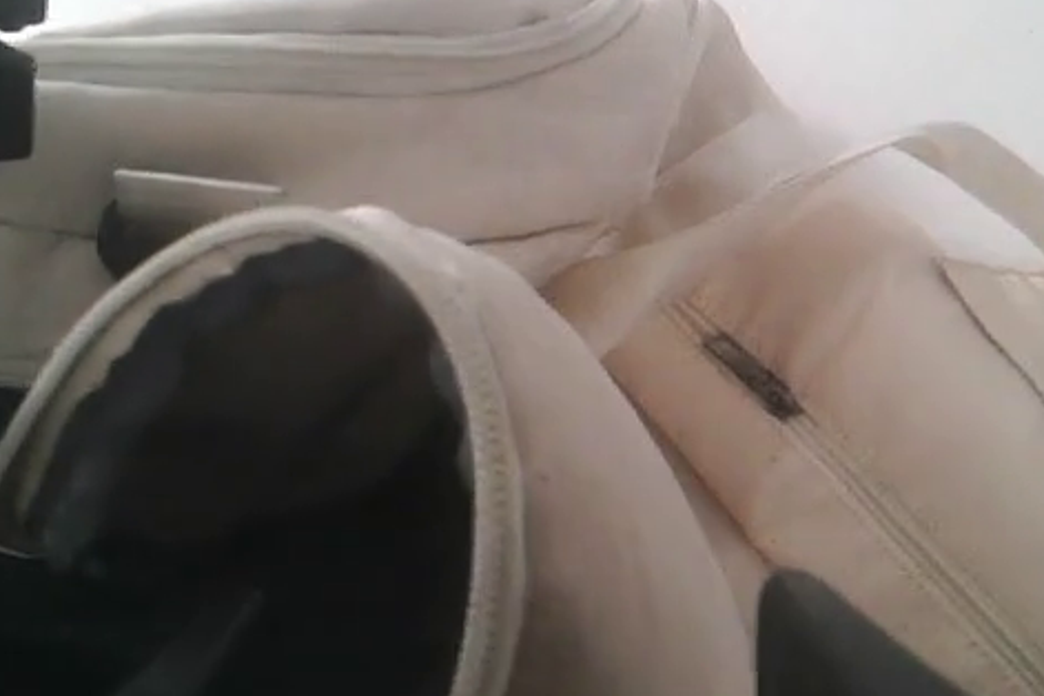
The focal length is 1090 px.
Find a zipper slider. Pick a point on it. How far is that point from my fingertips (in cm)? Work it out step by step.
Where the fingertips would meet: pixel (512, 688), depth ≈ 12.0 cm
Zipper slider: pixel (763, 384), depth ≈ 35.4 cm
Forward = object depth - fingertip depth = 35.4 - 12.0 = 23.4 cm
Right of the fingertips ≈ 8.4 cm
Down from the fingertips ≈ -3.3 cm
Distance = √(forward² + right² + down²) = √(23.4² + 8.4² + (-3.3)²) = 25.1 cm
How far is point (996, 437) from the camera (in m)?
0.32
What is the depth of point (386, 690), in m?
0.31
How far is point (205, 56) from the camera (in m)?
0.27
